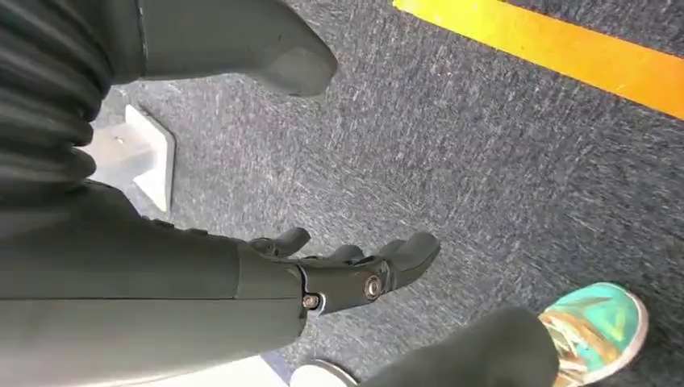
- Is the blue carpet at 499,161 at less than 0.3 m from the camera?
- no
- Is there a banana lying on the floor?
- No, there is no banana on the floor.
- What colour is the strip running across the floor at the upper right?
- The strip is yellow-orange.
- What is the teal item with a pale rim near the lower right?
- A shoe.
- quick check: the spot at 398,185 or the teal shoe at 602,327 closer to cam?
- the teal shoe at 602,327
